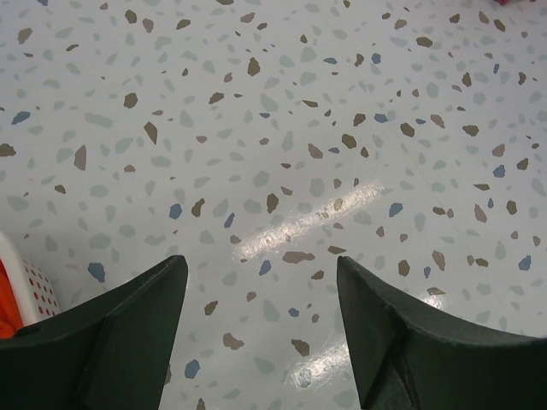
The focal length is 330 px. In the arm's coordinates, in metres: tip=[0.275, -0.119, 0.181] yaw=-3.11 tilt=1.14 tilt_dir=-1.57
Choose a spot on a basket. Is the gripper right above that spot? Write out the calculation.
Basket: at (32, 290)
Where the gripper would land: (258, 287)
Offset right in the picture ~ -0.151 m
Offset up in the picture ~ -0.007 m
Picture right, in the arm's axes = (cos(yaw), sin(yaw)) = (cos(-3.11), sin(-3.11)) = (-1.000, -0.032)
Picture up, in the arm's axes = (-sin(yaw), cos(yaw)) = (0.032, -1.000)
Move = offset right * picture right + offset up * picture up = -0.151 * (-1.000, -0.032) + (-0.007) * (0.032, -1.000) = (0.151, 0.012) m
Goal = tip + move = (0.275, -0.119) + (0.151, 0.012) = (0.426, -0.107) m
Length of the move = sqrt(0.151**2 + 0.012**2) = 0.151 m
Lined up (within 0.02 m)? 0.151 >= 0.02, so no
